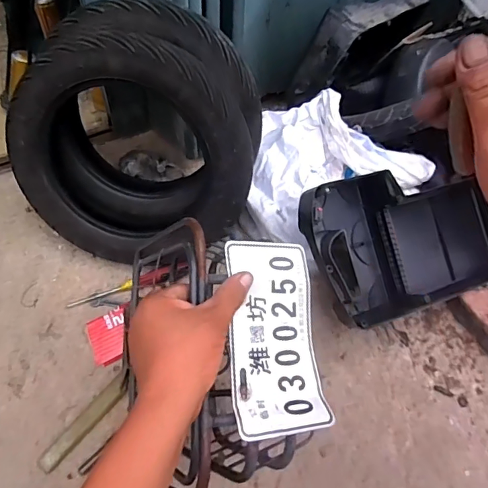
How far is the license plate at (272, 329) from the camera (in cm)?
44.2
